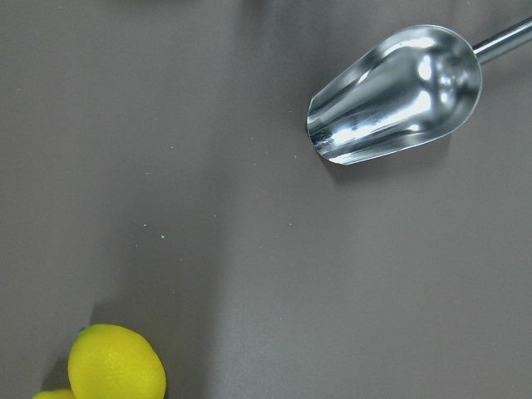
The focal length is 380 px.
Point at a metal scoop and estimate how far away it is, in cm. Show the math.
Pixel: (394, 92)
Endpoints: (402, 30), (442, 136)
Size in the image = √((442 − 402)² + (136 − 30)²) = 113 px
Actual size ≈ 9.8 cm
Distance = focal length × actual size ÷ size in the image = 380 × 9.8 ÷ 113 = 33.0 cm
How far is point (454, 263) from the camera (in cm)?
36.0
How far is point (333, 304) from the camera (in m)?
0.36
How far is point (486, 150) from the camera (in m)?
0.36
